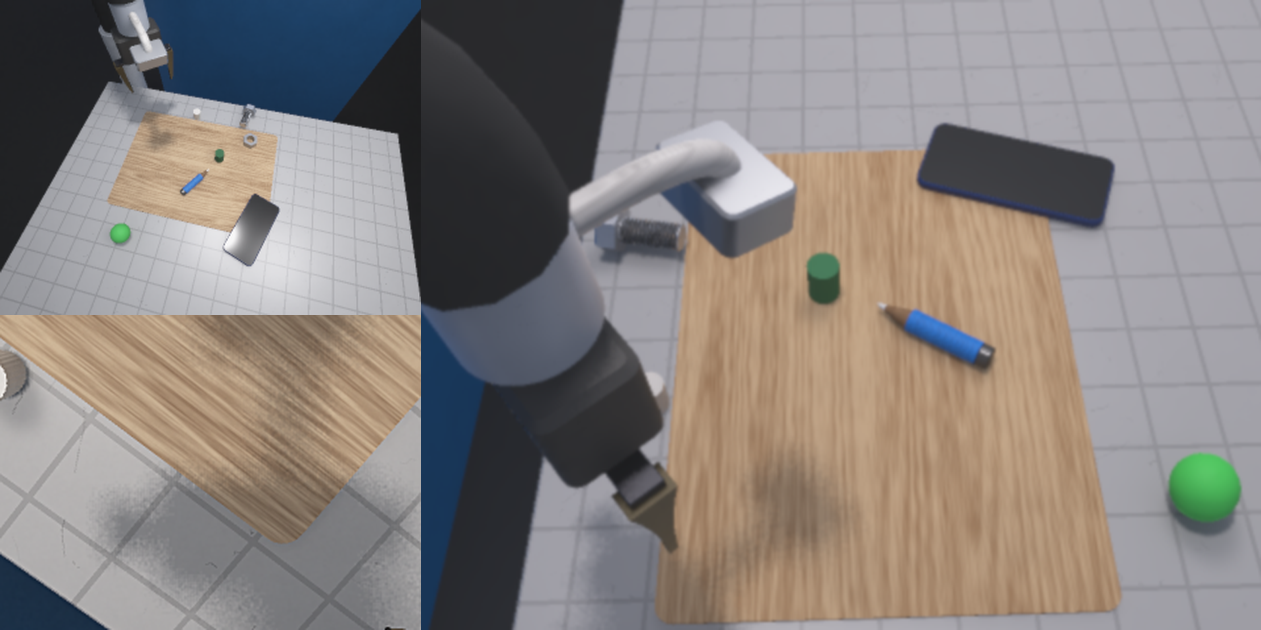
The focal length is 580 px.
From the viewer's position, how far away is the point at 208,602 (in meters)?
0.268

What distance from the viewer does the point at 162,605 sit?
0.880ft

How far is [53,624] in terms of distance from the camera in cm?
83.2

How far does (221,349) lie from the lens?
233mm

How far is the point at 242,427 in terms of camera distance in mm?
243

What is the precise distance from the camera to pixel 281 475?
249mm
